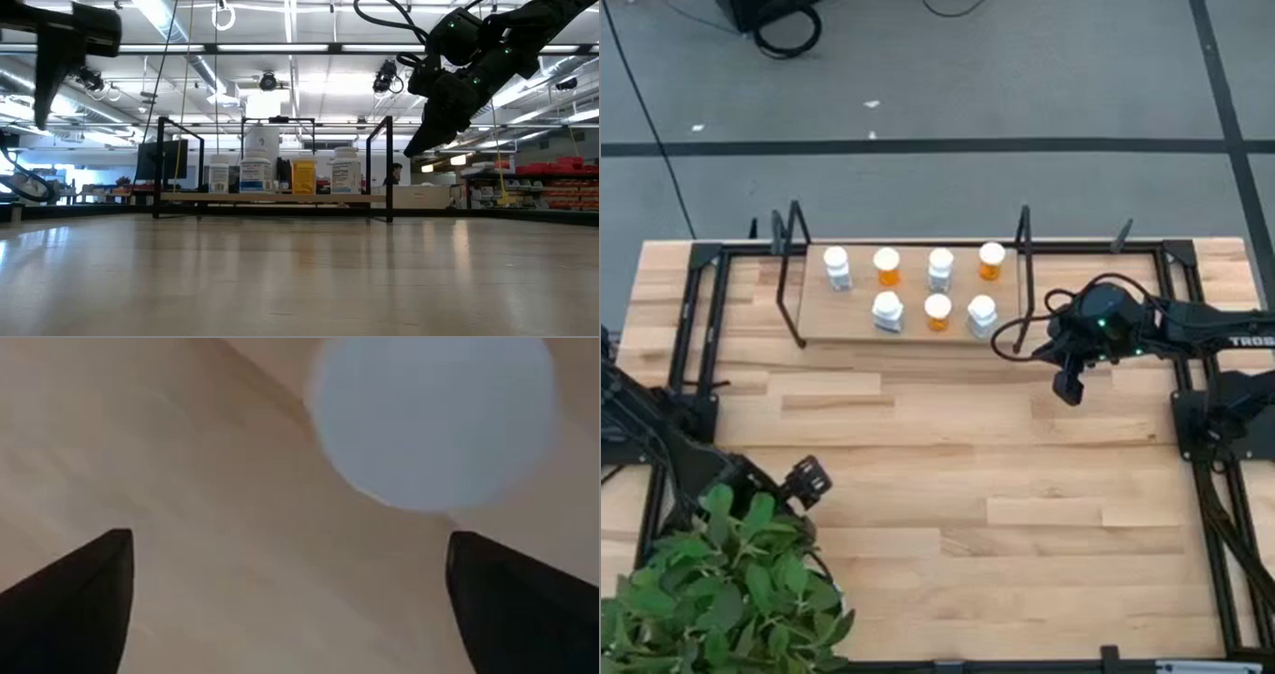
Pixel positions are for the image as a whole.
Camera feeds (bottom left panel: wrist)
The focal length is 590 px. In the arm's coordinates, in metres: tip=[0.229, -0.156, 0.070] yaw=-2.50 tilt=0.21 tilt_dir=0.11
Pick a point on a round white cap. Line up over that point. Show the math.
Round white cap: at (432, 396)
Where the gripper would land: (329, 459)
Offset right in the picture ≈ 0.024 m
Offset up in the picture ≈ 0.030 m
Picture right, in the arm's axes = (cos(yaw), sin(yaw)) = (cos(-2.50), sin(-2.50)) = (-0.801, -0.598)
Picture up, in the arm's axes = (-sin(yaw), cos(yaw)) = (0.598, -0.801)
Move = offset right × picture right + offset up × picture up = 0.024 × (-0.801, -0.598) + 0.030 × (0.598, -0.801) = (-0.001, -0.038) m
Target = tip + move = (0.229, -0.156) + (-0.001, -0.038) = (0.228, -0.194) m
Length of the move = √((-0.001)² + (-0.038)²) = 0.038 m
Lined up to begin with (within 0.02 m)? 0.038 ≥ 0.02, so no
